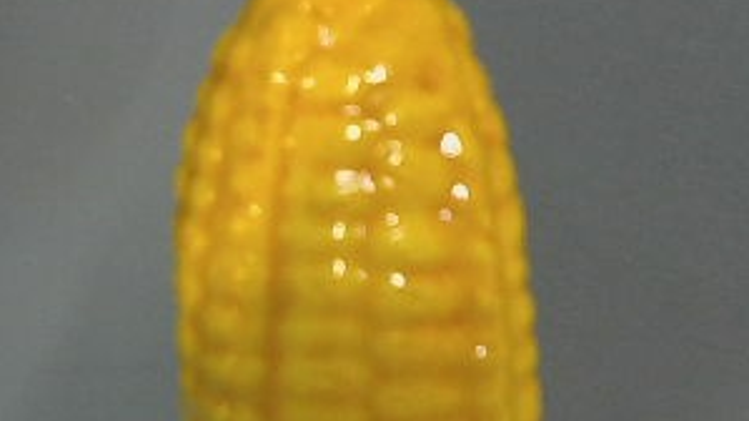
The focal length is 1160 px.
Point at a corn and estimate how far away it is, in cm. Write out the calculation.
Position in the image: (356, 344)
Opposite edges: (180, 312), (531, 304)
Size in pixels = √((531 − 180)² + (312 − 304)²) = 351 px
Physical size ≈ 3.9 cm
Depth = focal length × physical size / size in pixels = 1160 × 3.9 / 351 = 12.9 cm
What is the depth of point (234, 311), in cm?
12.6
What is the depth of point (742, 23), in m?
0.267
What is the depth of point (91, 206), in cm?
31.1
